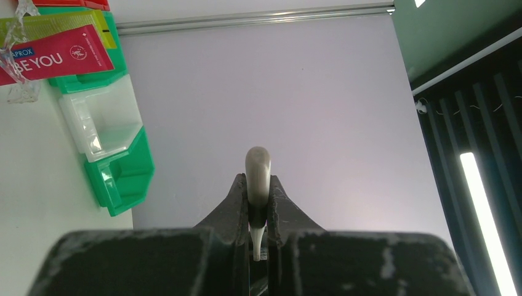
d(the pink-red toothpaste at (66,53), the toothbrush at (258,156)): 26 cm
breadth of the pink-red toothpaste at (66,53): 4 cm
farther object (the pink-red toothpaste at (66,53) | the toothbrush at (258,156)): the pink-red toothpaste
